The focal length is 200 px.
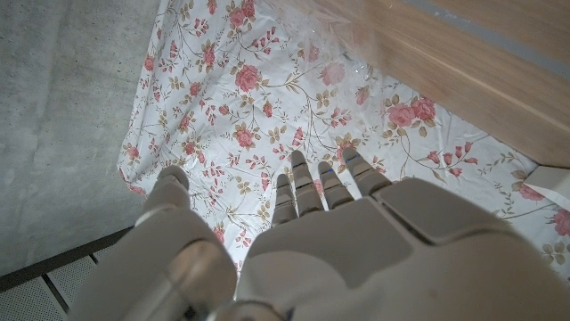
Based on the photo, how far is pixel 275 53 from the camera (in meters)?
0.614

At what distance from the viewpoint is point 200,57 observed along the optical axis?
29.22 inches

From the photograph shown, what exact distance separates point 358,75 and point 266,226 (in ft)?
1.694

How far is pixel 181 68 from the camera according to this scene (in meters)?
0.772

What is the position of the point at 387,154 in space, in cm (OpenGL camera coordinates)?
(28.0, 2.5, -51.8)

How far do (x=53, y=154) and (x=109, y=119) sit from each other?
250mm

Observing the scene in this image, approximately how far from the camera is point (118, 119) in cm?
100.8

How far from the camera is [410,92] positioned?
19.34 inches

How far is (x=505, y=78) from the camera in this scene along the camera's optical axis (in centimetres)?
26.8

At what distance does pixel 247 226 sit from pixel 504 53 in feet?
2.264

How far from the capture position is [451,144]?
466mm

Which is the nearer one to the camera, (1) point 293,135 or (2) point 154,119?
(1) point 293,135

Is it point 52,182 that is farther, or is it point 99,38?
point 52,182

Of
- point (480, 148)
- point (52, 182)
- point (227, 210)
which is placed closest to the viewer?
point (480, 148)

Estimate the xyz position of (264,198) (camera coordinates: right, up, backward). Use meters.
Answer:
(-0.057, -0.104, -0.679)

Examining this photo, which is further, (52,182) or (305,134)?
(52,182)

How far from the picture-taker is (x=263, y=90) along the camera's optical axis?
63.6cm

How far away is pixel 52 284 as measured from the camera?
42.00 inches

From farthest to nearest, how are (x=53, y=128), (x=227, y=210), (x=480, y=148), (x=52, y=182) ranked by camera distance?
(x=52, y=182) > (x=53, y=128) > (x=227, y=210) > (x=480, y=148)

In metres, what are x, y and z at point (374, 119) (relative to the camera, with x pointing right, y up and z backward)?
(0.250, 0.111, -0.528)

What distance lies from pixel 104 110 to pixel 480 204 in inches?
55.22

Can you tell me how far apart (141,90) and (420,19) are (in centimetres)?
103.1

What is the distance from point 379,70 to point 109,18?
990 mm
